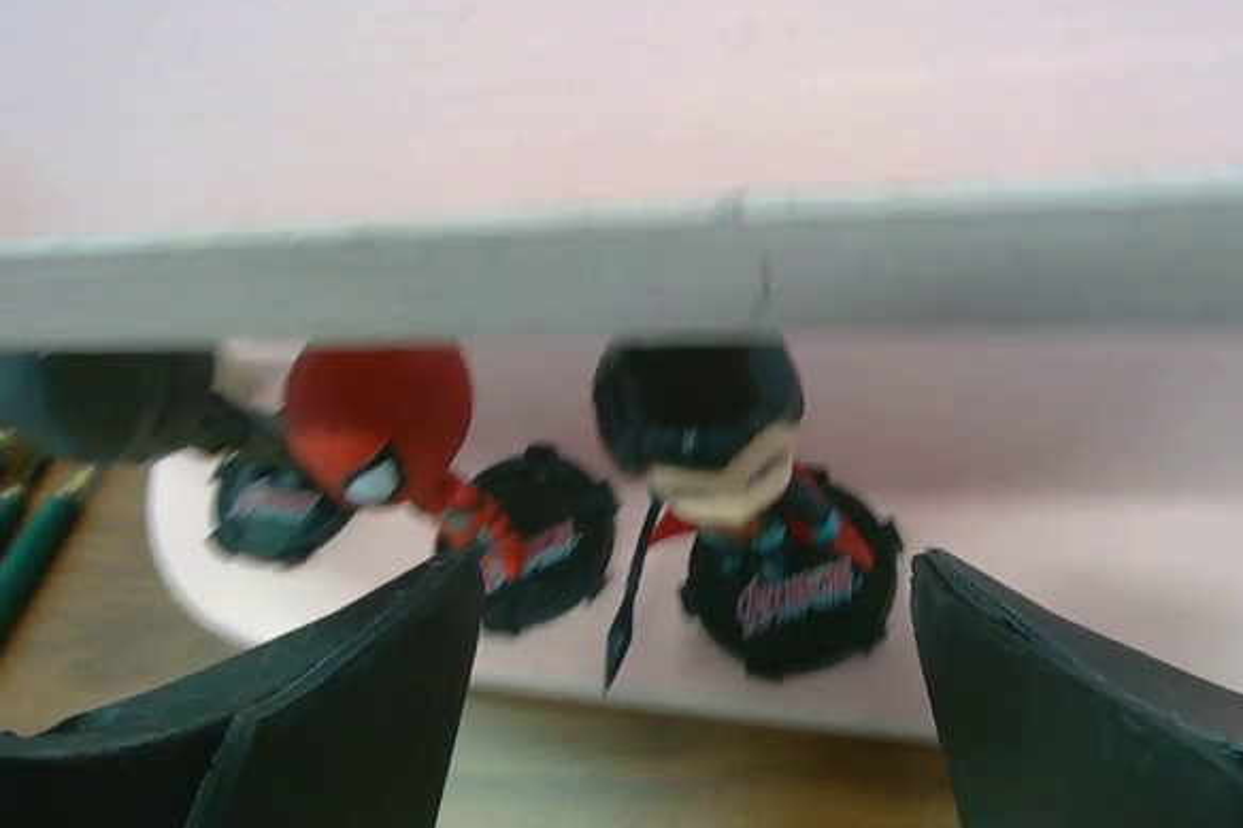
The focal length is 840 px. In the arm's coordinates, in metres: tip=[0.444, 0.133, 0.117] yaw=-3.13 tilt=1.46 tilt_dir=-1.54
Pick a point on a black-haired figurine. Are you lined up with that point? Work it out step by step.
Black-haired figurine: pixel (792, 580)
Where the gripper would land, going straight down: (761, 693)
Error right in the image ≈ 0.010 m
Error up in the image ≈ 0.027 m
Image right, in the arm's axes = (cos(yaw), sin(yaw)) = (cos(-3.13), sin(-3.13)) = (-1.000, -0.012)
Image up, in the arm's axes = (-sin(yaw), cos(yaw)) = (0.012, -1.000)
Move = error right × image right + error up × image up = 0.010 × (-1.000, -0.012) + 0.027 × (0.012, -1.000) = (-0.010, -0.027) m
New position = tip + move = (0.444, 0.133) + (-0.010, -0.027) = (0.434, 0.106) m
Length of the move = √((-0.010)² + (-0.027)²) = 0.029 m
Lined up (within 0.02 m)? 0.029 ≥ 0.02, so no
